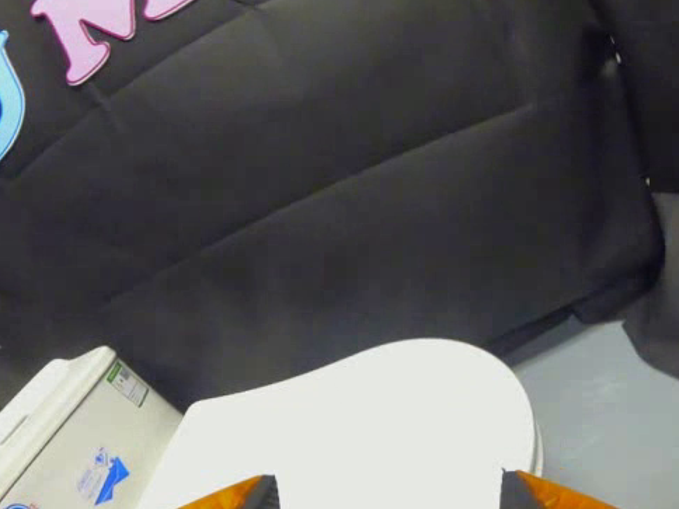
Distance from camera: which is greater, the point at column 601, row 11 or the point at column 361, row 331?
I'd go with the point at column 361, row 331.
Which lies at the greater depth: the point at column 473, row 326 or the point at column 327, row 140?
The point at column 473, row 326 is more distant.
From where this photo was taken, how far away is the point at column 459, row 76?
The camera is 73.8 centimeters from the point at column 459, row 76.
Has the point at column 588, row 94 got more than 130 centimeters of space between it and the camera? (yes/no)
No.
how far the point at column 361, row 331 from the point at column 588, row 94
About 75.7 centimeters, straight-line.
From the camera, how far is the point at column 488, row 247?
Somewhere near 89.1 centimeters.
In the actual world, the point at column 459, row 76 is how far from the point at column 488, row 247?
~39.8 centimeters
